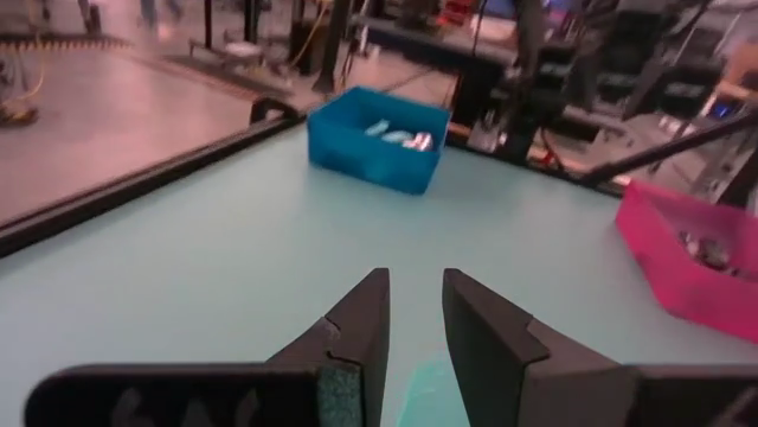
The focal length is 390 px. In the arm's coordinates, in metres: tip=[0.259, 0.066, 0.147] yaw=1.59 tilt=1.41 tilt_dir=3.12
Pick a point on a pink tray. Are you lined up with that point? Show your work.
Pink tray: at (708, 297)
Going straight down, the gripper lands: below the image
Gap right in the image ≈ 0.357 m
Gap up in the image ≈ 0.212 m
Image right, in the arm's axes = (cos(yaw), sin(yaw)) = (cos(1.59), sin(1.59)) = (-0.019, 1.000)
Image up, in the arm's axes = (-sin(yaw), cos(yaw)) = (-1.000, -0.019)
Move = gap right × image right + gap up × image up = 0.357 × (-0.019, 1.000) + 0.212 × (-1.000, -0.019) = (-0.219, 0.353) m
New position = tip + move = (0.259, 0.066) + (-0.219, 0.353) = (0.040, 0.419) m
Length of the move = √((-0.219)² + 0.353²) = 0.415 m
Lined up (within 0.02 m)? 0.415 ≥ 0.02, so no
